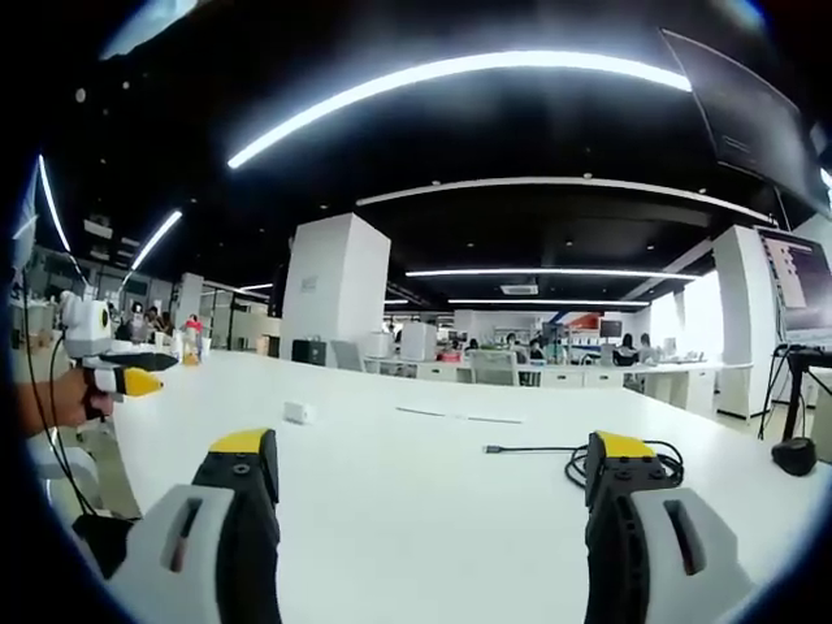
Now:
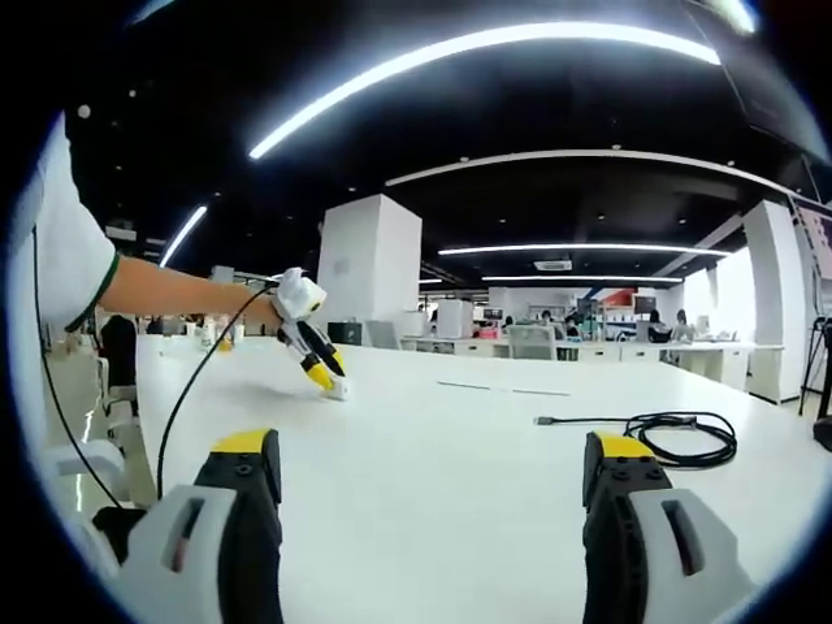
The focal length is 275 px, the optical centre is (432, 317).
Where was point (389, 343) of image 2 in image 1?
[353, 364]
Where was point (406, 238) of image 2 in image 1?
[374, 258]
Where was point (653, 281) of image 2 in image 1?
[619, 305]
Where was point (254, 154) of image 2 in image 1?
[233, 162]
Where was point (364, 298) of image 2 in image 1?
[330, 316]
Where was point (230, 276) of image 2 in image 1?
[199, 284]
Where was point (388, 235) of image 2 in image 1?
[356, 255]
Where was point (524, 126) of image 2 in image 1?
[498, 153]
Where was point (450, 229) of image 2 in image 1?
[418, 251]
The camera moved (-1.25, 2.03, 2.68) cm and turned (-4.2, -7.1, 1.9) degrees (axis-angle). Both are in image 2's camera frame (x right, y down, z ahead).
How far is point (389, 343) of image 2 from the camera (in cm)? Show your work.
Same point in image 1: (353, 364)
Lens distortion: small
Without the rotation = (353, 364) rotated by (4.2, 7.1, -1.9) degrees = (391, 344)
Shift in x = 391 − 389 = 2 px, too small to triangulate
Depth by eye ≈ 261.8 cm
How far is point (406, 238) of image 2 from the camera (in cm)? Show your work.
Same point in image 1: (374, 258)
Lens distortion: small
Without the rotation = (374, 258) rotated by (4.2, 7.1, -1.9) degrees = (406, 239)
Shift in y = 239 − 238 = 1 px, too small to triangulate
Depth by eye ≈ 373.7 cm
